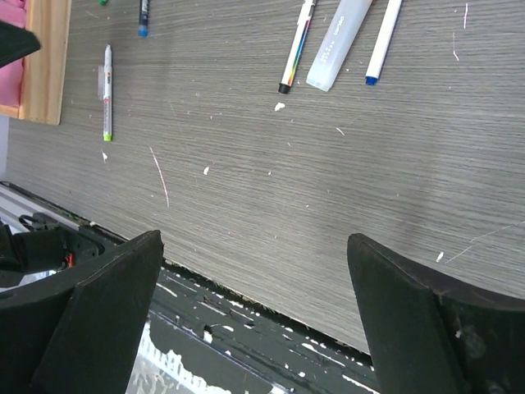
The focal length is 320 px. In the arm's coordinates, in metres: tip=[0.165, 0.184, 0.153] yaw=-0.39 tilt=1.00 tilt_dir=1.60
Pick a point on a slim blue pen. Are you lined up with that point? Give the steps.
Slim blue pen: pixel (141, 30)
Spot straight below the gripper: (348, 221)
Gap right in the image ≈ -0.249 m
Gap up in the image ≈ 0.227 m
Image right, in the arm's axes = (cos(yaw), sin(yaw)) = (cos(-0.39), sin(-0.39)) = (0.925, -0.380)
Image up, in the arm's axes = (-sin(yaw), cos(yaw)) = (0.380, 0.925)
Move = gap right × image right + gap up × image up = -0.249 × (0.925, -0.380) + 0.227 × (0.380, 0.925) = (-0.144, 0.305) m
Target = tip + move = (0.165, 0.184) + (-0.144, 0.305) = (0.021, 0.489) m
Length of the move = √((-0.144)² + 0.305²) = 0.337 m
Lined up (within 0.02 m)? 0.337 ≥ 0.02, so no
